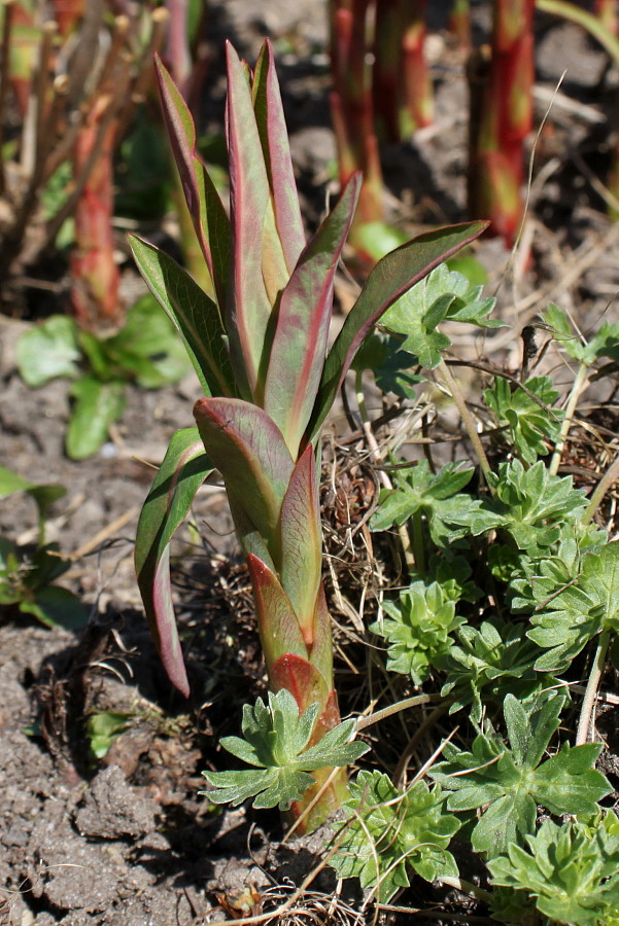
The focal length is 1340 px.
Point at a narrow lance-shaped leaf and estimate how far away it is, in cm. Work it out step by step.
Location: (247, 232)
Opposite edges: (229, 43), (253, 398)
Size in pixels = sqrt((253 - 229)**2 + (398 - 43)**2) = 356 px
Actual size ~ 8.6 cm
Depth = focal length * actual size / size in pixels = 1340 * 8.6 / 356 = 32.4 cm
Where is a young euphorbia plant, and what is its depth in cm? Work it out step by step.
Location: (261, 382)
Opposite edges: (267, 42), (298, 814)
Size in pixels = sqrt((298 - 267)**2 + (814 - 42)**2) = 773 px
Actual size ~ 19.5 cm
Depth = focal length * actual size / size in pixels = 1340 * 19.5 / 773 = 33.8 cm
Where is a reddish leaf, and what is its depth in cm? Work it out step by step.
Location: (307, 324)
Opposite edges: (290, 452), (356, 174)
Size in pixels = sqrt((356 - 290)**2 + (452 - 174)**2) = 286 px
Actual size ~ 7.1 cm
Depth = focal length * actual size / size in pixels = 1340 * 7.1 / 286 = 33.3 cm
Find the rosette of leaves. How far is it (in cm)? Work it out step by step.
Location: (519, 776)
Opposite edges: (447, 807), (595, 743)
Size in pixels = sqrt((595 - 447)**2 + (807 - 743)**2) = 161 px
Actual size ~ 4.1 cm
Depth = focal length * actual size / size in pixels = 1340 * 4.1 / 161 = 34.1 cm
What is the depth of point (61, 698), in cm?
44.2
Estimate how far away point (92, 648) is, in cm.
44.3
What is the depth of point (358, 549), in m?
0.424
